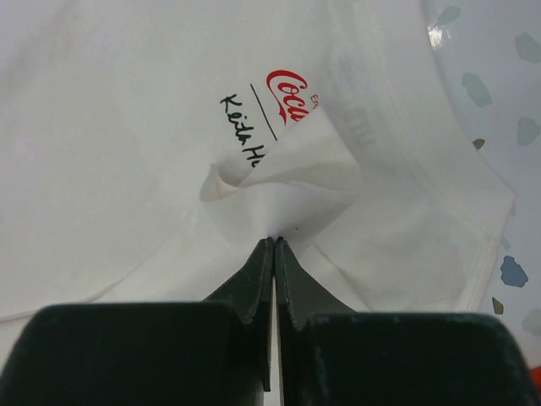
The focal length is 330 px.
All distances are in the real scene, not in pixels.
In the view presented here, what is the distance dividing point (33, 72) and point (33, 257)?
0.131 metres

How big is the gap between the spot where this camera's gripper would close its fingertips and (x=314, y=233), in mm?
49

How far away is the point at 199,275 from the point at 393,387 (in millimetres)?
206

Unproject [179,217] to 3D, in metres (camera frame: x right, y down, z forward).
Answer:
(-0.062, 0.006, 0.211)

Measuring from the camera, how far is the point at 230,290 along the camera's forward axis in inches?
3.47

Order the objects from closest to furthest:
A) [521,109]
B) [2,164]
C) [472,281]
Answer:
1. [521,109]
2. [472,281]
3. [2,164]

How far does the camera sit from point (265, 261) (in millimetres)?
113

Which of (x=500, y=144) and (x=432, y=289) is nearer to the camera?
(x=500, y=144)

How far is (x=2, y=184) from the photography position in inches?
8.87

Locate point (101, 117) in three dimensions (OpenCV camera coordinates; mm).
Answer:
(-105, -54, 197)

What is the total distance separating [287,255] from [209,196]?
0.094 meters

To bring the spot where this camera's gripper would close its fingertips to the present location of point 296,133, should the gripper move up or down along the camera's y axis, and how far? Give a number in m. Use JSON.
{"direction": "up", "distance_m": 0.058}

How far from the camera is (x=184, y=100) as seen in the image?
186 mm

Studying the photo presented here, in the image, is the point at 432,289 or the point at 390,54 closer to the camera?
the point at 390,54

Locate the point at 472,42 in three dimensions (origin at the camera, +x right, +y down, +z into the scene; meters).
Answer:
(0.091, -0.078, 0.154)

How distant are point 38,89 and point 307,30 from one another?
0.536 ft

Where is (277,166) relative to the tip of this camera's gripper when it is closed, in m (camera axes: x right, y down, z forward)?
(0.002, -0.041, 0.034)

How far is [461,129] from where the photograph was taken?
0.548 feet

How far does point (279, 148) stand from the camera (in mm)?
182

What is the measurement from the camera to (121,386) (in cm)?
2.9

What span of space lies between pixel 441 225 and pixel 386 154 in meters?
0.051

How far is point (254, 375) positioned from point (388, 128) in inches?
5.77

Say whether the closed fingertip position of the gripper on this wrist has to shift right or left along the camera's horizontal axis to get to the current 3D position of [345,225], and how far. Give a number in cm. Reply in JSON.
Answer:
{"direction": "right", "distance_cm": 4.1}

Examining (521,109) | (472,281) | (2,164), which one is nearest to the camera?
(521,109)

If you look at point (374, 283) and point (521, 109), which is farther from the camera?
point (374, 283)

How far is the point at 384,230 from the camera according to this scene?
191 mm

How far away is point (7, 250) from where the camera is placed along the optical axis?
244 millimetres
